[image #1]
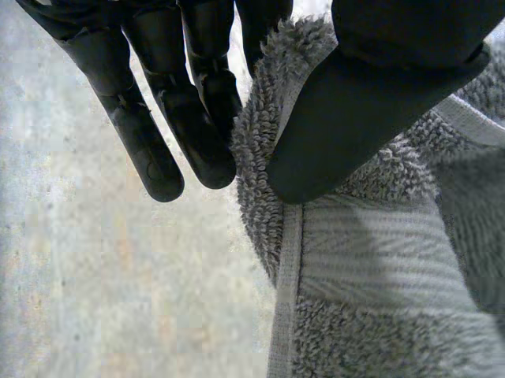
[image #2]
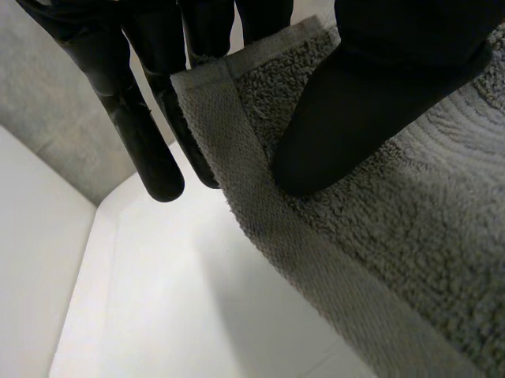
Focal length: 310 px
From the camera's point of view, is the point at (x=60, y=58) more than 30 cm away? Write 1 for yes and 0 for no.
1
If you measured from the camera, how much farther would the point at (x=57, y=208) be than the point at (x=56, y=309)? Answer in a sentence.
The camera's distance to the point at (x=57, y=208) is greater than its distance to the point at (x=56, y=309) by 14.8 cm.
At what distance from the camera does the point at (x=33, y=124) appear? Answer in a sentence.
By my estimate, the point at (x=33, y=124) is 53.4 cm from the camera.
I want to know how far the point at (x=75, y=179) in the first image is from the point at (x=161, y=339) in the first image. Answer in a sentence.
The segment joining the point at (x=75, y=179) in the first image and the point at (x=161, y=339) in the first image has a length of 34.6 cm.
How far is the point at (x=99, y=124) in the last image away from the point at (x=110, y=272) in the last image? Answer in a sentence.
The real-world distance between the point at (x=99, y=124) in the last image and the point at (x=110, y=272) in the last image is approximately 33.1 cm.
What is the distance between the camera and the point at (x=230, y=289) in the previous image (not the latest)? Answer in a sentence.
From the lens, the point at (x=230, y=289) in the previous image (not the latest) is about 54.2 cm away.
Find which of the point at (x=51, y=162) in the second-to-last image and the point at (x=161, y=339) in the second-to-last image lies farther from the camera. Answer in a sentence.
Between the point at (x=51, y=162) in the second-to-last image and the point at (x=161, y=339) in the second-to-last image, the greater distance from the camera belongs to the point at (x=51, y=162) in the second-to-last image.
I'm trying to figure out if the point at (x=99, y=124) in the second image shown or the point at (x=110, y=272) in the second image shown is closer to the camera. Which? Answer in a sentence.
When the point at (x=99, y=124) in the second image shown and the point at (x=110, y=272) in the second image shown are compared by distance to the camera, the closer is the point at (x=110, y=272) in the second image shown.
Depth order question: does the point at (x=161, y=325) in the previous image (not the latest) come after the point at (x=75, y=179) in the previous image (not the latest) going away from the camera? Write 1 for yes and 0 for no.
0
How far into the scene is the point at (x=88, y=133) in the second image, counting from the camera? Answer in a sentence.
In camera coordinates, the point at (x=88, y=133) in the second image has a depth of 56.8 cm.
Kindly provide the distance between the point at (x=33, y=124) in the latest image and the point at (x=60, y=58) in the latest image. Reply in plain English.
Straight-line distance, the point at (x=33, y=124) in the latest image to the point at (x=60, y=58) in the latest image: 12.4 cm.
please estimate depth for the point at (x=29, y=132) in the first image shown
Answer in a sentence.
Seen from the camera, the point at (x=29, y=132) in the first image shown lies at a depth of 63.6 cm.
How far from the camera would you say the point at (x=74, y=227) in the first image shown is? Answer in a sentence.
Relative to the camera, the point at (x=74, y=227) in the first image shown sits at a depth of 56.7 cm.
